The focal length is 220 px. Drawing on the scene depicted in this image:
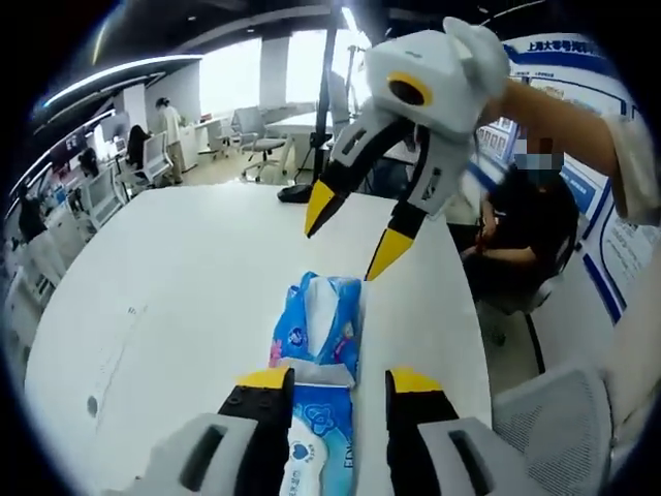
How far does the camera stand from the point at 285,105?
121.65 inches

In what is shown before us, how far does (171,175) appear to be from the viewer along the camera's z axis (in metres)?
2.280

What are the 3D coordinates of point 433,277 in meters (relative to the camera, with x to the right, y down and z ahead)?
(0.168, 0.014, 0.373)

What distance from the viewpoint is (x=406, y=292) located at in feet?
1.125

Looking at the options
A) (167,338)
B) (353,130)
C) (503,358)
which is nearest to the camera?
(353,130)

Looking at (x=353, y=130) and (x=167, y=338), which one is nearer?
(x=353, y=130)

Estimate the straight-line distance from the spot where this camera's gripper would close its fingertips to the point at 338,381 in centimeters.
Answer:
9.8

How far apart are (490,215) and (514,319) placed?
0.983 meters

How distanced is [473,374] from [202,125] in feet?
14.942

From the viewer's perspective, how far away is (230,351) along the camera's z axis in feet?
0.807

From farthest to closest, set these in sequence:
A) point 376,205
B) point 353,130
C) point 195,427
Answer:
point 376,205 → point 353,130 → point 195,427

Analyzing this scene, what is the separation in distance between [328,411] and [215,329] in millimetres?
198

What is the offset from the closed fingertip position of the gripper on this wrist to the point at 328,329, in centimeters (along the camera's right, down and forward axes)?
(-1.0, 1.1, 9.6)

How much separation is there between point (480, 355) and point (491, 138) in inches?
101.76

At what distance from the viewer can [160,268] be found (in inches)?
12.99

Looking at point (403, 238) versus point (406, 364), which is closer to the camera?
point (403, 238)

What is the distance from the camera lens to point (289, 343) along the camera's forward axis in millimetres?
218

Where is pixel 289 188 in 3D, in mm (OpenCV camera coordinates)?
(-132, -210, 525)

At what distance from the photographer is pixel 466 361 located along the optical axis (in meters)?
0.258

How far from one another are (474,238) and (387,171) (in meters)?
0.914

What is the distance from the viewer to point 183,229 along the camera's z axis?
417 mm

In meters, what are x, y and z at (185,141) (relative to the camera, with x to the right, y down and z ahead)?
(-2.510, -2.076, 2.372)

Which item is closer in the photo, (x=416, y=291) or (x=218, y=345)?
(x=218, y=345)

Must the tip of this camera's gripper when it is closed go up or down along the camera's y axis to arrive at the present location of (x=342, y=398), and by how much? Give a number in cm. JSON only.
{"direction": "down", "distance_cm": 7.3}

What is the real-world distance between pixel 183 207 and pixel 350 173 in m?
0.583

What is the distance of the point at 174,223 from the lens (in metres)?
0.435

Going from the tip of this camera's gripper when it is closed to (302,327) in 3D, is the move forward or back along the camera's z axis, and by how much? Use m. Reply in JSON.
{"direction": "forward", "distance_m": 0.100}
